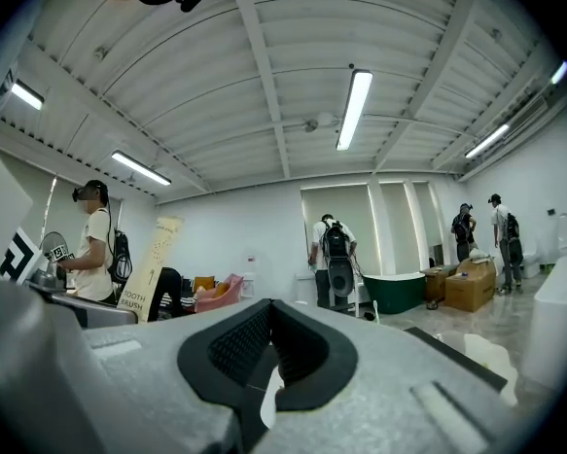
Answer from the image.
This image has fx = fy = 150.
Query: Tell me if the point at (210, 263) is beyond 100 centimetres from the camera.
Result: Yes
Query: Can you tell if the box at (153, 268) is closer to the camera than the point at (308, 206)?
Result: Yes
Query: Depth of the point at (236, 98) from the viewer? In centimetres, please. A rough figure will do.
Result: That's 135 centimetres.
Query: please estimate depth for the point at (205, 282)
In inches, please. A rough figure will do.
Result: Looks like 105 inches.
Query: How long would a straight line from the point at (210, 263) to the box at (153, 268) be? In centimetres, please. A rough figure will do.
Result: It's about 323 centimetres.
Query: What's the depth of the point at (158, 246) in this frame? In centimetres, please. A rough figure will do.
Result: Around 18 centimetres.
